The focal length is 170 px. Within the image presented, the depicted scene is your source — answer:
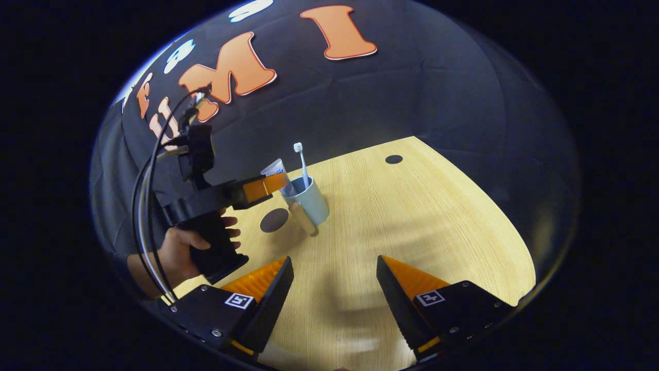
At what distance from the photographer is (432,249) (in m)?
0.21

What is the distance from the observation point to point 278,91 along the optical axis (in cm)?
40.1

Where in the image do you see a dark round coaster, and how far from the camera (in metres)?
(274,219), 0.430 metres

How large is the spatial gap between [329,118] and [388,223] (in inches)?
15.86

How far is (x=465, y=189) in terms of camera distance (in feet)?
0.89

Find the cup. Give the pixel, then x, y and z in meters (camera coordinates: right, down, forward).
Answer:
(309,203), at (-0.041, 0.028, 0.322)

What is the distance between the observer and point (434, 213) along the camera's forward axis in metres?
0.26

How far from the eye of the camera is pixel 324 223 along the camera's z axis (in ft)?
1.16

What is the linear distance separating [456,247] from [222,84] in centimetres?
75.5

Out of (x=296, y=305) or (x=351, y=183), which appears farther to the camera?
(x=351, y=183)

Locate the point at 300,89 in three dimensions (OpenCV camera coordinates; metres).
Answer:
(-0.088, -0.344, 0.406)

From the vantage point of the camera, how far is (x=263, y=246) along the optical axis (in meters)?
0.35

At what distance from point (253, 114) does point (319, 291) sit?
1.886 feet

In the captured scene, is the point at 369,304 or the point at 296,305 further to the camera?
the point at 296,305

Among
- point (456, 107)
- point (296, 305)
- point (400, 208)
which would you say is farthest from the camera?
point (456, 107)

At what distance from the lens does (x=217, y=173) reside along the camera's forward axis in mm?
636

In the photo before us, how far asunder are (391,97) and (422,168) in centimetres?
27.9

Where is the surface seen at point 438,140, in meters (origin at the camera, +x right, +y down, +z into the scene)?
(0.400, -0.213, 0.492)

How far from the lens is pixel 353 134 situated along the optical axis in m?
0.54
